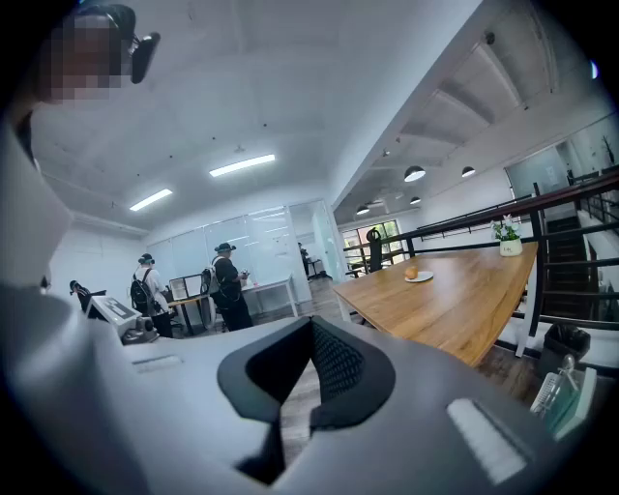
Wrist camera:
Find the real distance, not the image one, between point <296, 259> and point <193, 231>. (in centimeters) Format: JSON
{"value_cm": 267.1}
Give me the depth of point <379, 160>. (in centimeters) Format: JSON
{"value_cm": 370.8}
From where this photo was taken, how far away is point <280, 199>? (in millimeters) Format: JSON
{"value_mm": 3308}
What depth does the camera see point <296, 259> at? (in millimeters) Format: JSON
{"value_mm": 3340}
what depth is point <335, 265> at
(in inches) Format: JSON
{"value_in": 150.3}
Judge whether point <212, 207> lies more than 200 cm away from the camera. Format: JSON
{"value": true}
